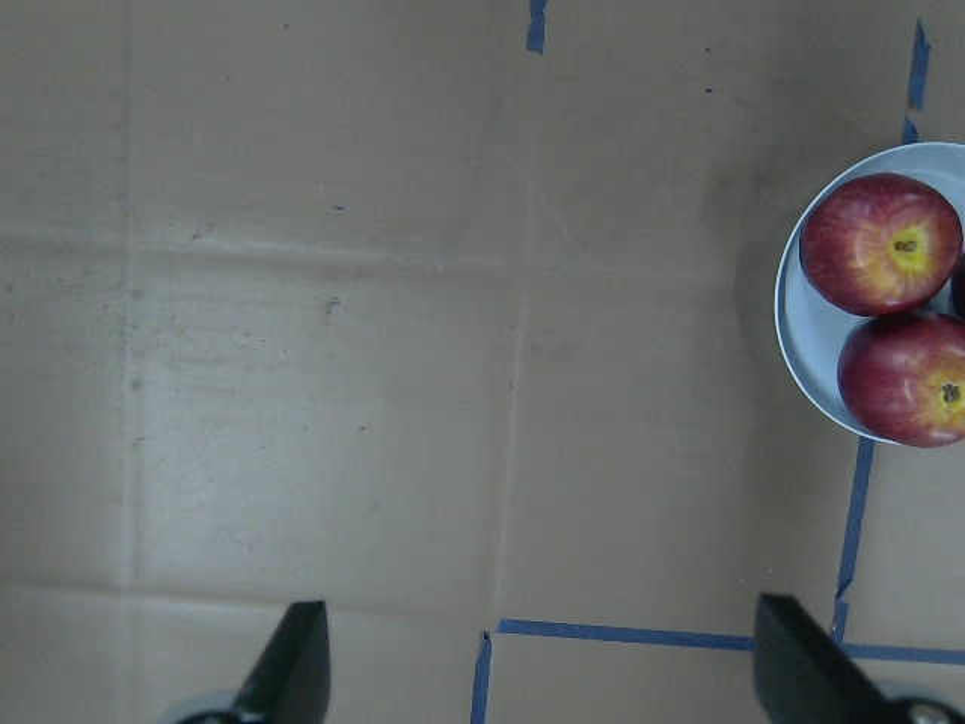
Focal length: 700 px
The arm's lateral step to align the jaws with the streaky red-orange apple at pixel (x=882, y=237) is 19 centimeters right.
The TCP must translate sideways to align with the plate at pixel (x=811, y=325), by 19 centimeters right.
